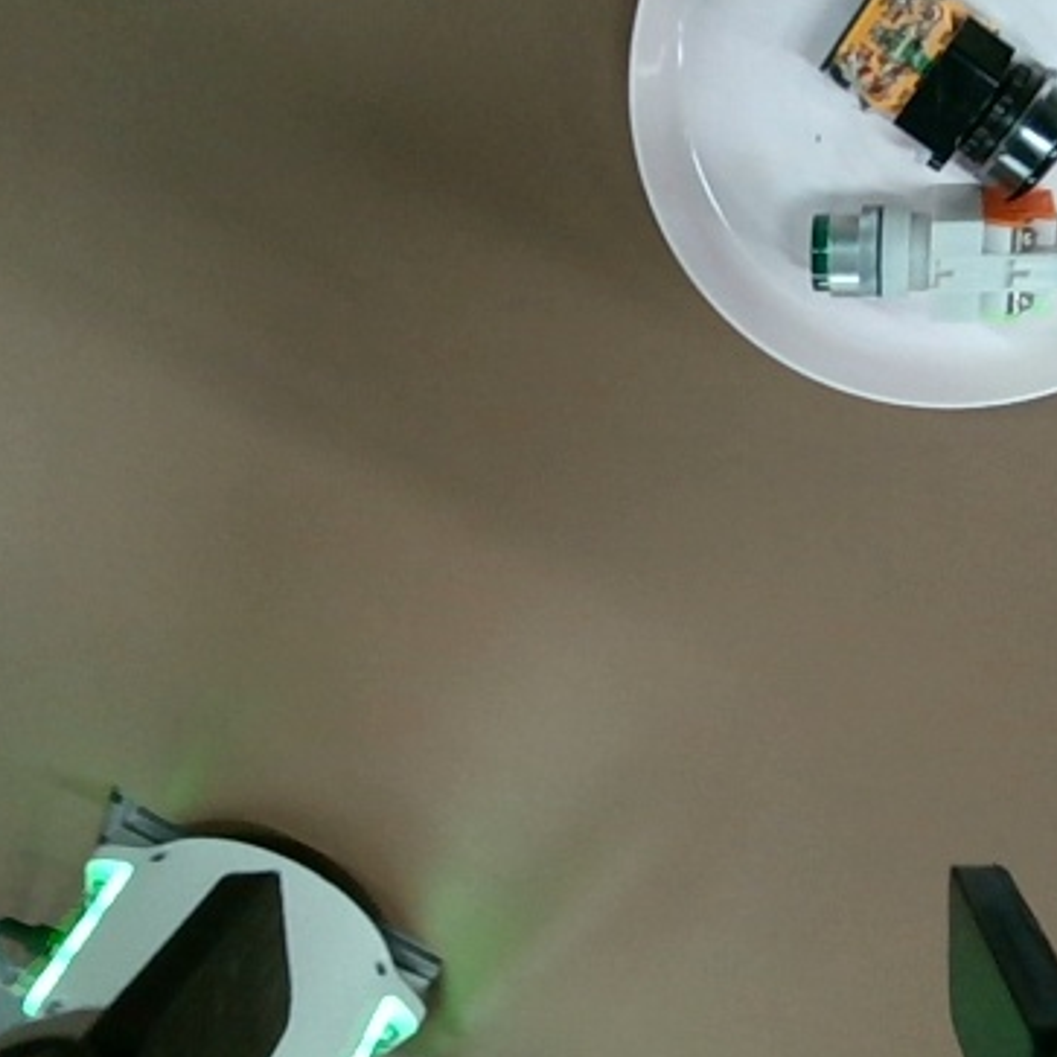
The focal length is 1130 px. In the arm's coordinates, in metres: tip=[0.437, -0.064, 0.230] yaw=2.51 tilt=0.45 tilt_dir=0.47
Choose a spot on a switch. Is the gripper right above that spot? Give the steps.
Switch: at (956, 68)
Where the gripper would land: (796, 325)
Offset right in the image ≈ 0.041 m
Offset up in the image ≈ 0.081 m
Image right, in the arm's axes = (cos(yaw), sin(yaw)) = (cos(2.51), sin(2.51)) = (-0.807, 0.590)
Image up, in the arm's axes = (-sin(yaw), cos(yaw)) = (-0.590, -0.807)
Move = offset right × image right + offset up × image up = 0.041 × (-0.807, 0.590) + 0.081 × (-0.590, -0.807) = (-0.081, -0.041) m
Target = tip + move = (0.437, -0.064) + (-0.081, -0.041) = (0.356, -0.105) m
Length of the move = √((-0.081)² + (-0.041)²) = 0.091 m
Lined up (within 0.02 m)? 0.091 ≥ 0.02, so no
